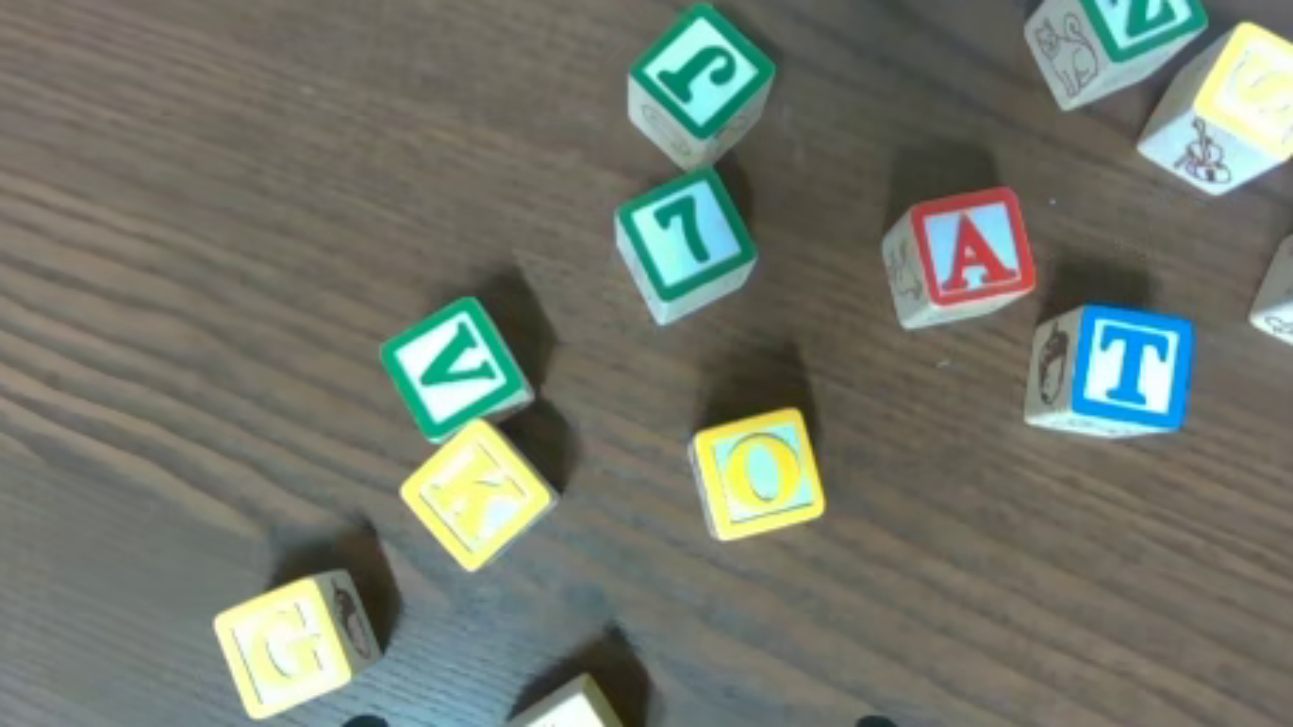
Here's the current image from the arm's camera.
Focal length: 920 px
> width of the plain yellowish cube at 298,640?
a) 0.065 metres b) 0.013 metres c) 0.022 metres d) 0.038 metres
d) 0.038 metres
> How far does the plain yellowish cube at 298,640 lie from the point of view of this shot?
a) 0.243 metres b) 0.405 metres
a) 0.243 metres
